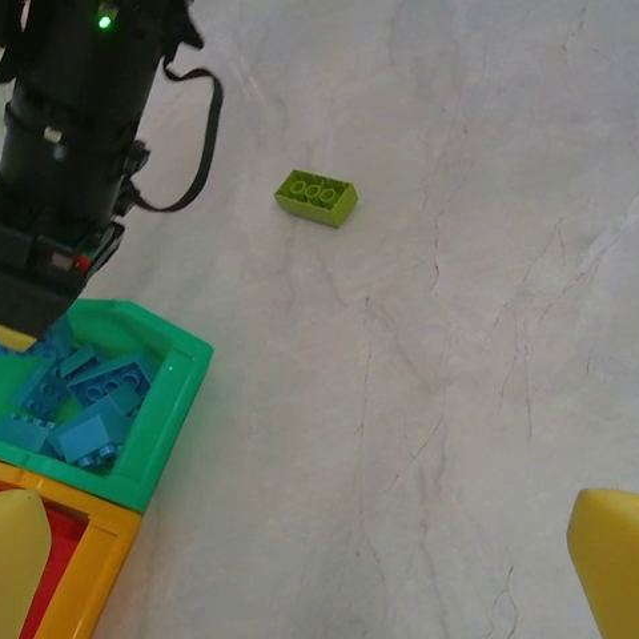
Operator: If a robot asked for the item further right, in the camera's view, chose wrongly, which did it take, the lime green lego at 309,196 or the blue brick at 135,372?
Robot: The blue brick
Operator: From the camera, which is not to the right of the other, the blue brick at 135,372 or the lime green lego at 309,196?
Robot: The blue brick
